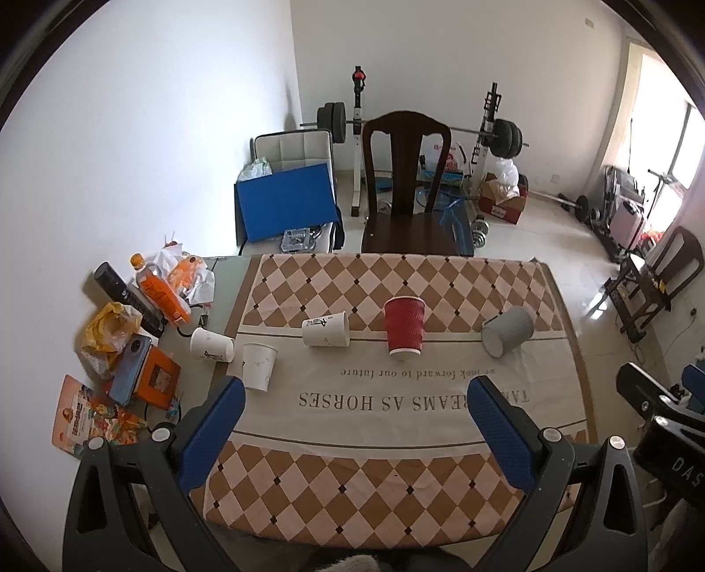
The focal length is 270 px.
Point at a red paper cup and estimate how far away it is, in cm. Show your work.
Position in the image: (405, 312)
Edges: (404, 296), (404, 357)
Size in pixels = 357 - 296 = 61 px
Actual size ≈ 12.4 cm
Depth = focal length · actual size / size in pixels = 270 · 12.4 / 61 = 54.9 cm
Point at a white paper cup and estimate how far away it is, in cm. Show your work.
Position in the image: (326, 330)
Edges: (301, 332), (349, 329)
Size in pixels = √((349 - 301)² + (332 - 329)²) = 48 px
Actual size ≈ 9.8 cm
Depth = focal length · actual size / size in pixels = 270 · 9.8 / 48 = 55.1 cm
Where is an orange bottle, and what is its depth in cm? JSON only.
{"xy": [150, 280], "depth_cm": 46.9}
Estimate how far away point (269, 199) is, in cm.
114.4
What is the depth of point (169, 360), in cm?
50.3
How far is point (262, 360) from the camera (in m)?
0.50
